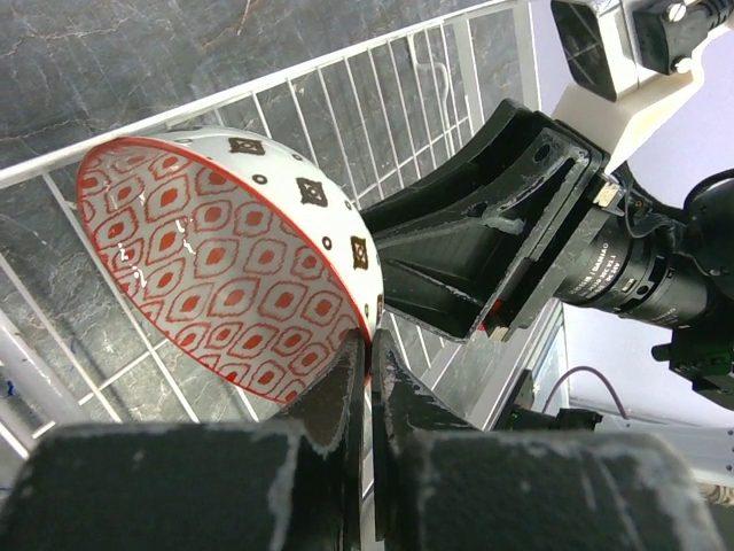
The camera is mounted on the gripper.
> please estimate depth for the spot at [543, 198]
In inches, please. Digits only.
7
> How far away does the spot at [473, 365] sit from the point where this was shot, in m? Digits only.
0.57
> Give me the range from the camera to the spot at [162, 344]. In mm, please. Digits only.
242
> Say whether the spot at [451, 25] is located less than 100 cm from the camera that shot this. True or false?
true
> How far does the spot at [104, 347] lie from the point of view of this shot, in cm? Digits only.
22
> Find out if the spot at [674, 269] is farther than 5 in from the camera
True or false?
true
